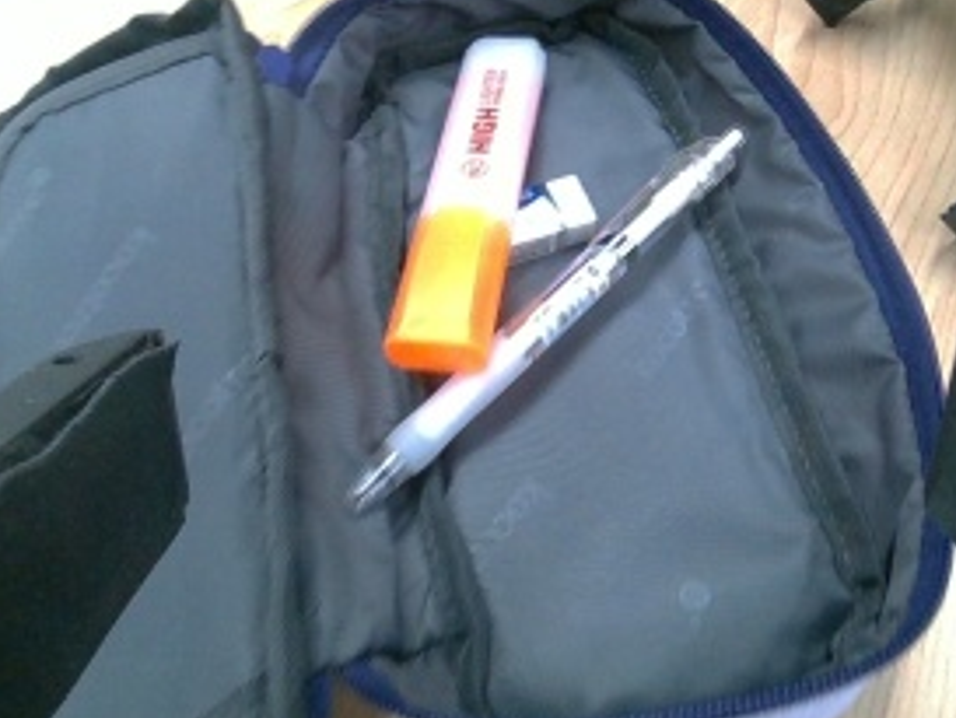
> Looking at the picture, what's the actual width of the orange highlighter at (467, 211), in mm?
24 millimetres
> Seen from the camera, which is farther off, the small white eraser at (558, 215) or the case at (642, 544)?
The small white eraser
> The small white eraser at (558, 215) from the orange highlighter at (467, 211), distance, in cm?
3.1 centimetres
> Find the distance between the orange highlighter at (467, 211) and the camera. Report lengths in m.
0.193 metres
